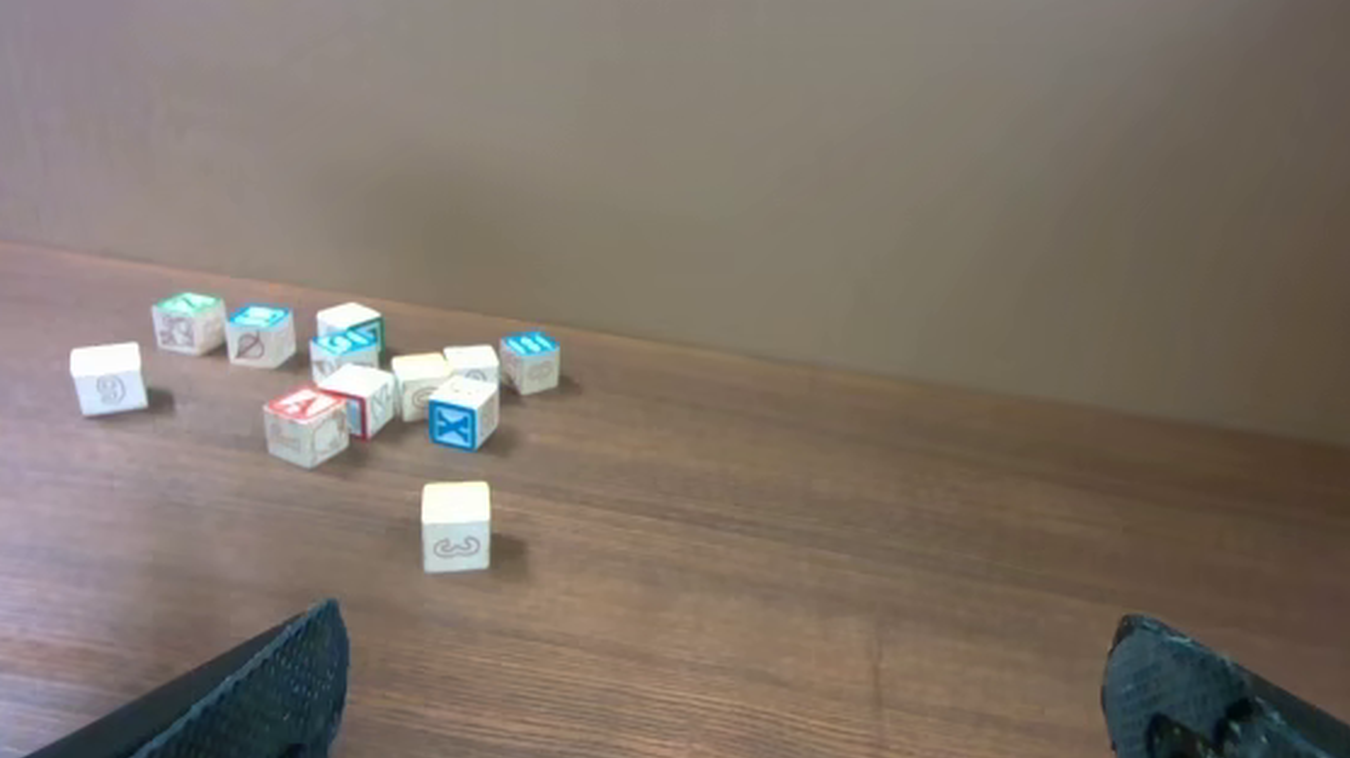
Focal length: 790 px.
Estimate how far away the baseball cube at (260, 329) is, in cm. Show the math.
True size ≈ 4.0 cm
Edge pixels: (260, 306), (260, 366)
Size in pixels = 366 - 306 = 60 px
Depth = focal length × true size / size in pixels = 790 × 4.0 / 60 = 52.7 cm
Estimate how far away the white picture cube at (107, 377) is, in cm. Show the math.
True size ≈ 3.8 cm
Edge pixels: (103, 346), (113, 413)
Size in pixels = √((113 - 103)² + (413 - 346)²) = 68 px
Depth = focal length × true size / size in pixels = 790 × 3.8 / 68 = 44.1 cm
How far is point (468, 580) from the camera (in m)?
0.36
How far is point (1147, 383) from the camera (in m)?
0.64
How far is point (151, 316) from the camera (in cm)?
55.9
